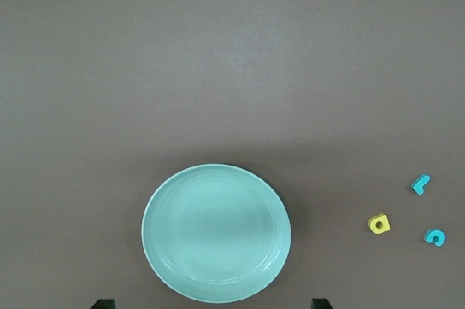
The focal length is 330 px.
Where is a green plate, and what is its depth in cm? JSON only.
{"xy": [216, 230], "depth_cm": 45.8}
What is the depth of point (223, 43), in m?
0.405
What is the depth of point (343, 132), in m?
0.427
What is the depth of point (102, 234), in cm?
46.6
